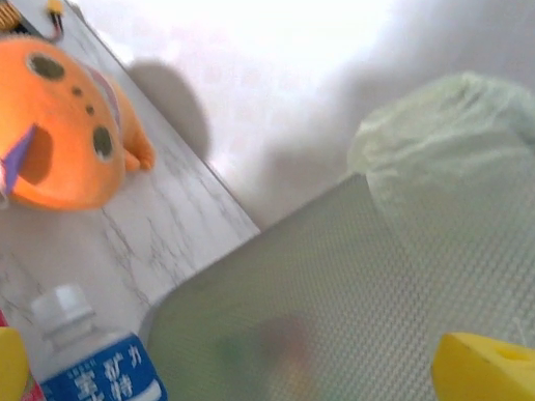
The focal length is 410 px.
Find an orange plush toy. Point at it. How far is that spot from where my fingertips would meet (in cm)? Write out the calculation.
Where the fingertips would meet: pixel (228, 351), depth ≈ 9.5 cm
Orange plush toy: pixel (50, 131), depth ≈ 23.2 cm
Forward = object depth − fingertip depth = 23.2 − 9.5 = 13.7 cm
Right of the fingertips ≈ -10.1 cm
Down from the fingertips ≈ -8.4 cm
Straight-line distance = √(forward² + right² + down²) = √(13.7² + (-10.1)² + (-8.4)²) = 19.0 cm
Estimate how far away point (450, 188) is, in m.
0.181
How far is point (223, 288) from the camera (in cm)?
26.9
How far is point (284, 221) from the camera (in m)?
0.281
